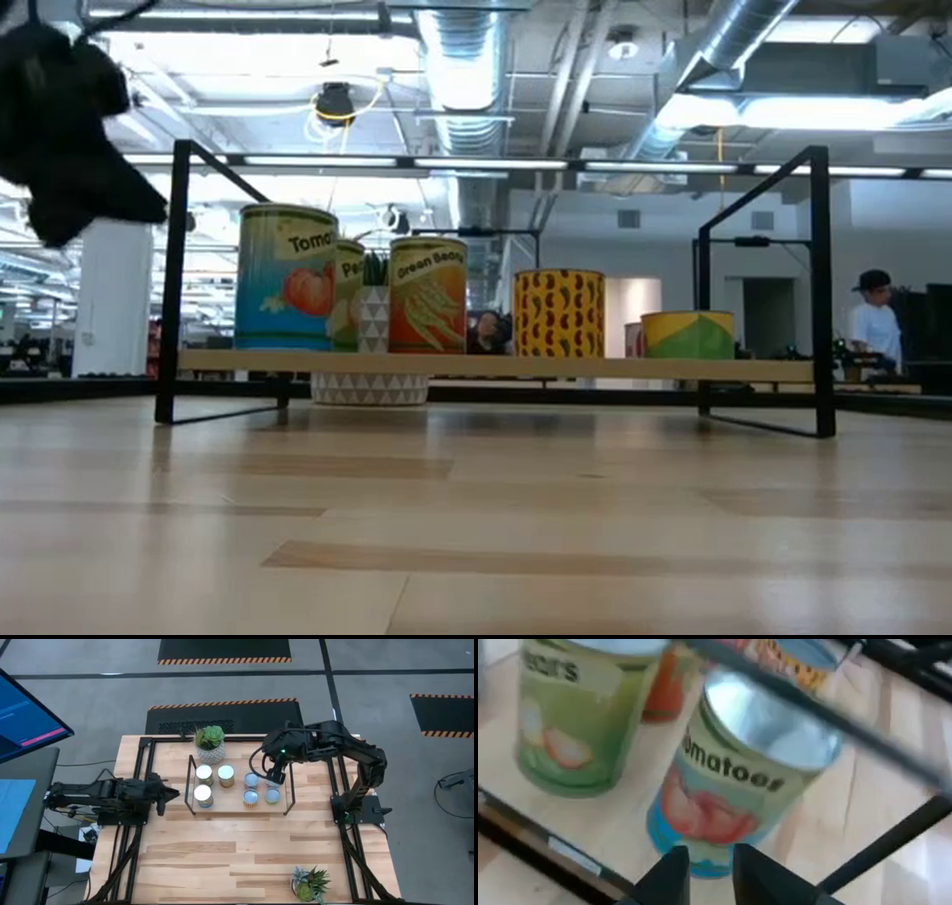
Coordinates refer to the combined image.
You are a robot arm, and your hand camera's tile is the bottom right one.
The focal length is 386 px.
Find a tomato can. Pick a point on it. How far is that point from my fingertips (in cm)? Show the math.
Where the fingertips would meet: pixel (711, 862), depth ≈ 11.0 cm
Tomato can: pixel (749, 768), depth ≈ 15.9 cm
Forward = object depth − fingertip depth = 15.9 − 11.0 = 4.9 cm
Right of the fingertips ≈ 2.0 cm
Down from the fingertips ≈ -3.0 cm
Total distance = √(forward² + right² + down²) = √(4.9² + 2.0² + (-3.0)²) = 6.1 cm
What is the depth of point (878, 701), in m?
0.566
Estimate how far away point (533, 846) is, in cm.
22.8
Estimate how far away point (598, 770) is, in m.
0.217
